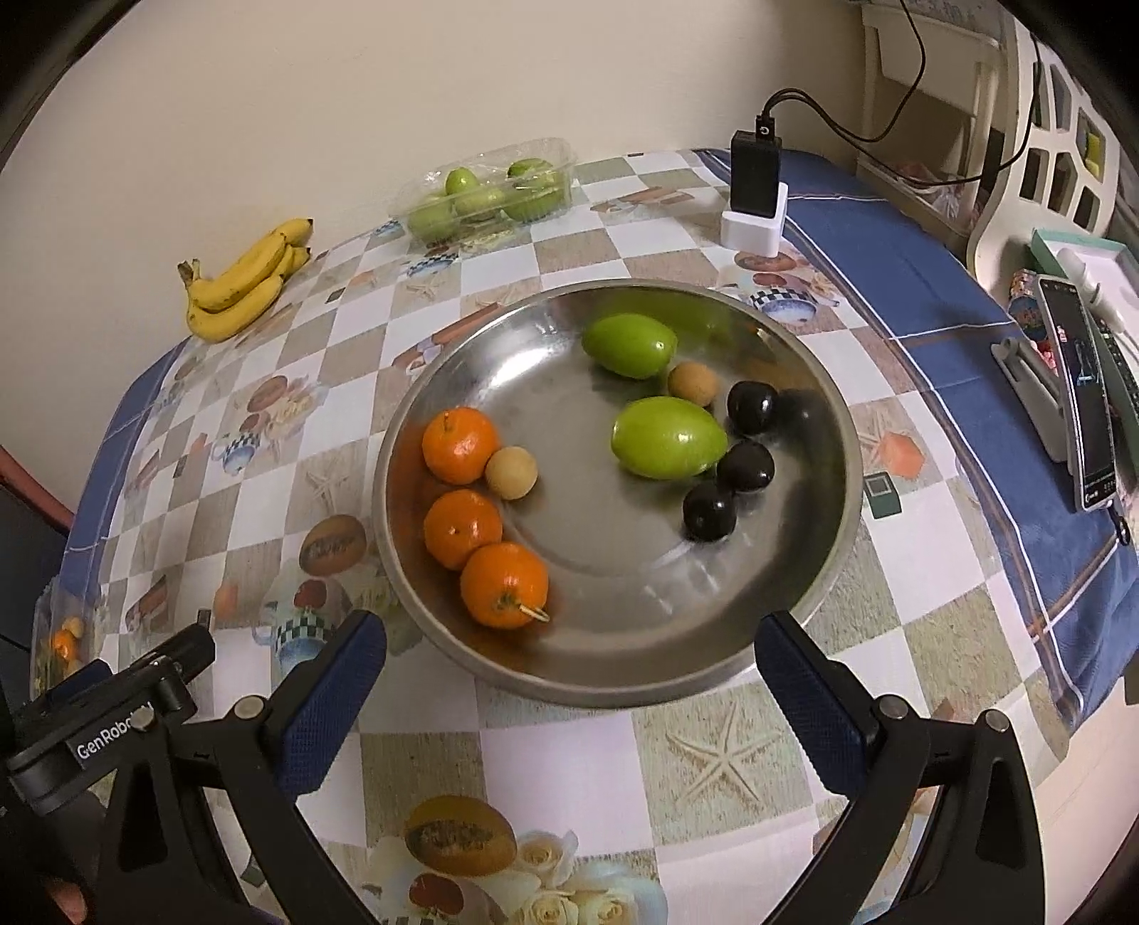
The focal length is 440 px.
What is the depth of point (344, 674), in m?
0.081
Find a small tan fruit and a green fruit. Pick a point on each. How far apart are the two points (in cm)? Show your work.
Small tan fruit: at (512, 470), depth ≈ 20.8 cm
Green fruit: at (662, 438), depth ≈ 18.8 cm
Gap in the image plane ≈ 7.0 cm
Depth gap = 20.8 - 18.8 = 2.0 cm
Straight-line distance = √(gap in the image plane² + depth gap²) = √(7.0² + 2.0²) = 7.3 cm
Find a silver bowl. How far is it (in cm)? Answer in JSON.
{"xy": [654, 615], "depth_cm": 18.2}
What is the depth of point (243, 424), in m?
0.313
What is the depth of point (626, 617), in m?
0.184
